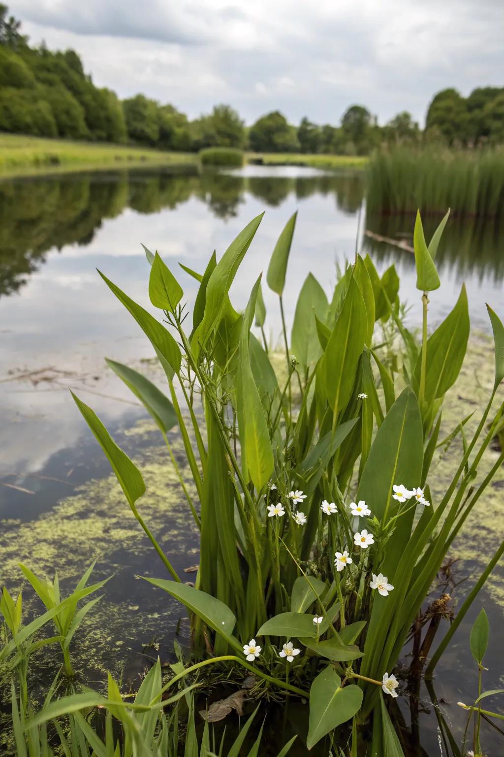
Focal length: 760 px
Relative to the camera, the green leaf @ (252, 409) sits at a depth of 796 mm.
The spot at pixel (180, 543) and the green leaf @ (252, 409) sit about 195 mm from each other.
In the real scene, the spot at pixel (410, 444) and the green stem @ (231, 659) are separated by 303 mm, point to point.
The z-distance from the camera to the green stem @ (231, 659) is 819 mm.
